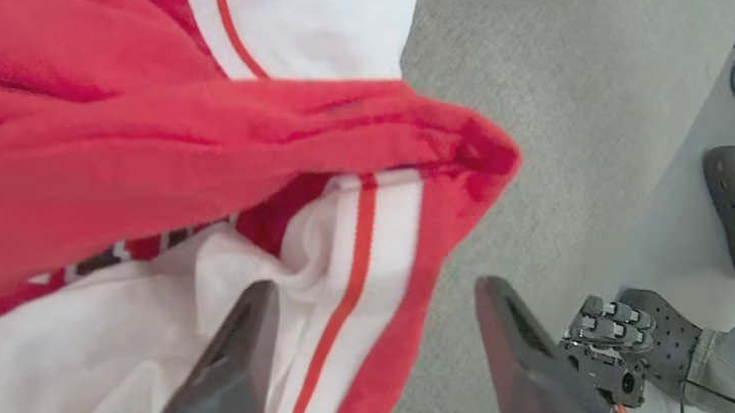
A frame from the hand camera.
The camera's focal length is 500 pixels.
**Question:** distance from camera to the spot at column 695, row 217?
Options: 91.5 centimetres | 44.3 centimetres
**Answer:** 91.5 centimetres

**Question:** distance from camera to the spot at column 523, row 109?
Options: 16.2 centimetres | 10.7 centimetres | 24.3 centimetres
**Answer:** 24.3 centimetres

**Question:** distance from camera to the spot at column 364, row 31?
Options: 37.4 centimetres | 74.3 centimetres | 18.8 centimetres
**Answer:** 18.8 centimetres

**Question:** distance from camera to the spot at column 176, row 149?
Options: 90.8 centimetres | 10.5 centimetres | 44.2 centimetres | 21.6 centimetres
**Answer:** 10.5 centimetres

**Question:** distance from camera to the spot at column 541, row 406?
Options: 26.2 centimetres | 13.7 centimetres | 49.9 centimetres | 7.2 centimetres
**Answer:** 7.2 centimetres

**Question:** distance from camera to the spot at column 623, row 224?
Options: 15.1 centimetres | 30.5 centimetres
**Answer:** 30.5 centimetres

